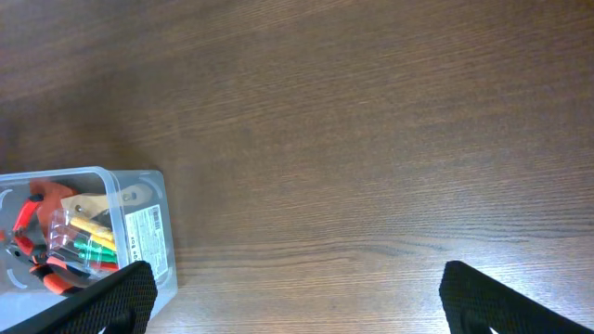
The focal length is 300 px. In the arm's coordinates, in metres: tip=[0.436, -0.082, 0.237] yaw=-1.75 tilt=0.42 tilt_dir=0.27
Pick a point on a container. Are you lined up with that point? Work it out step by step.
Container: at (139, 214)
Where the gripper would land: (337, 187)
Error right in the image ≈ -0.203 m
Error up in the image ≈ -0.029 m
Image right, in the arm's axes = (cos(yaw), sin(yaw)) = (cos(-1.75), sin(-1.75)) = (-0.178, -0.984)
Image up, in the arm's axes = (-sin(yaw), cos(yaw)) = (0.984, -0.178)
Move = error right * image right + error up * image up = -0.203 * (-0.178, -0.984) + (-0.029) * (0.984, -0.178) = (0.008, 0.205) m
Goal = tip + move = (0.436, -0.082) + (0.008, 0.205) = (0.444, 0.123) m
Length of the move = sqrt(0.008^2 + 0.205^2) = 0.205 m
Lined up (within 0.02 m)? 0.205 >= 0.02, so no
